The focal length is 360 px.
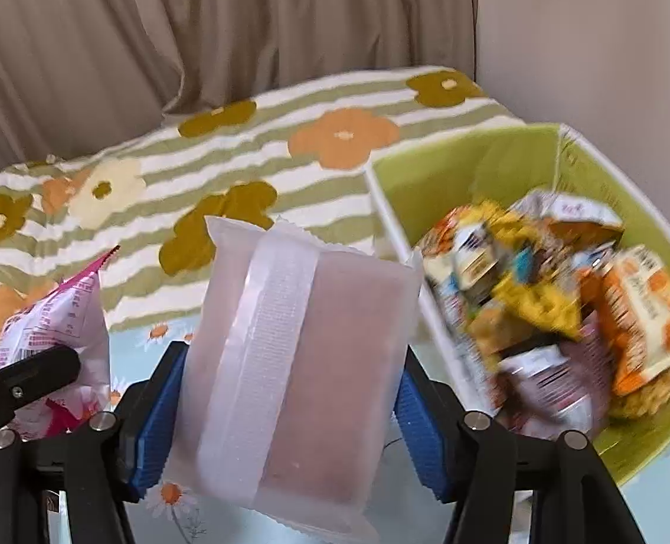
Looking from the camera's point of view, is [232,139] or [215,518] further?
[232,139]

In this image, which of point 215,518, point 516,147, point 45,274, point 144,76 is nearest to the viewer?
point 215,518

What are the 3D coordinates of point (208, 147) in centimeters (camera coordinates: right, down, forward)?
(-37.5, -37.4, 99.1)

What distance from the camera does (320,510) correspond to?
0.299 ft

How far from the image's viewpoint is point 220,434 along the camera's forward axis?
86 millimetres

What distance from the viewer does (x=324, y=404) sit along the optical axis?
91mm

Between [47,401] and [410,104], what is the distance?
1.095 metres

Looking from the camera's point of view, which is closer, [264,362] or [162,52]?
[264,362]

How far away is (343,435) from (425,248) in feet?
0.908

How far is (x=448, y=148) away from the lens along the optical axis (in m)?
0.340

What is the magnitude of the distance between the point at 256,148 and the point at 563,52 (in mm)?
952

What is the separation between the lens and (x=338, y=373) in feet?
0.306

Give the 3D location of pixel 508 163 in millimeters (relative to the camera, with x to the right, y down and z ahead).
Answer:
(201, -120, 366)

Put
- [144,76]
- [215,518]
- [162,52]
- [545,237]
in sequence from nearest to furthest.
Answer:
[545,237], [215,518], [162,52], [144,76]

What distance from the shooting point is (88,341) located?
13.9 centimetres

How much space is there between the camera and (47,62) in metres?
0.882

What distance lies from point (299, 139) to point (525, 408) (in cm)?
89.3

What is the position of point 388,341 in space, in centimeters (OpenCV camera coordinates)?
(1.5, 1.9, 9.8)

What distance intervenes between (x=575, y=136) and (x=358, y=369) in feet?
1.251

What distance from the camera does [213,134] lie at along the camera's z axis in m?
1.027

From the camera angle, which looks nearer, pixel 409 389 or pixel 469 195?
pixel 409 389

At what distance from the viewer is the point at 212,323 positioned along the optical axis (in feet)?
0.319

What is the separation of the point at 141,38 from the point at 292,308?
1.398 m
